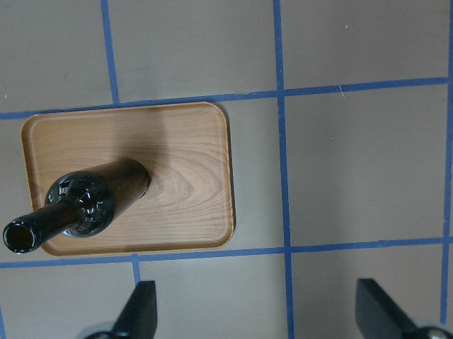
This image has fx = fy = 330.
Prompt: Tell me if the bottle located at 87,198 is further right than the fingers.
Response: No

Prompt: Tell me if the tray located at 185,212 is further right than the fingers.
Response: No

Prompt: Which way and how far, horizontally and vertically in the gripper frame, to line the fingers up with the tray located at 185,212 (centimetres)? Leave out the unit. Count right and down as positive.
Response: [-8.3, 4.7]

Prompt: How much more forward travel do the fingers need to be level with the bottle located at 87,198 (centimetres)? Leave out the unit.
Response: 17.8

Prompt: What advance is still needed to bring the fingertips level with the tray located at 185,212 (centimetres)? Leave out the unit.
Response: 34.7

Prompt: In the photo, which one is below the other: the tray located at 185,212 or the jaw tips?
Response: The jaw tips

